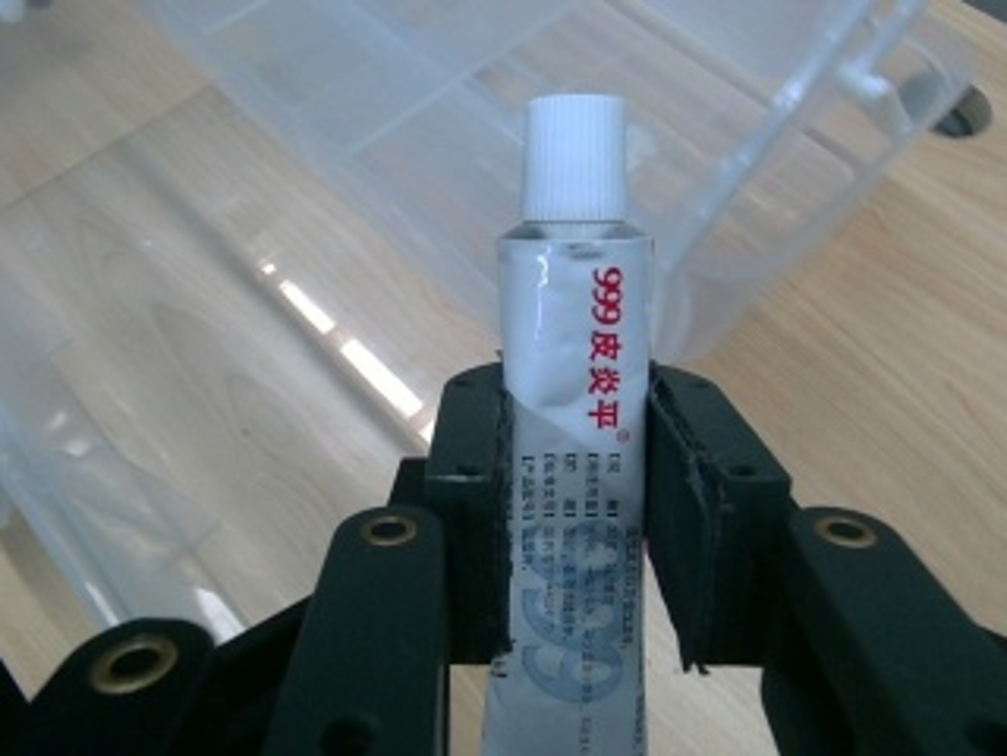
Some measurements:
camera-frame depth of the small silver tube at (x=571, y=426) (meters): 0.092
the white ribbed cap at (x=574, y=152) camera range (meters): 0.092
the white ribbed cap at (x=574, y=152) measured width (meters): 0.014
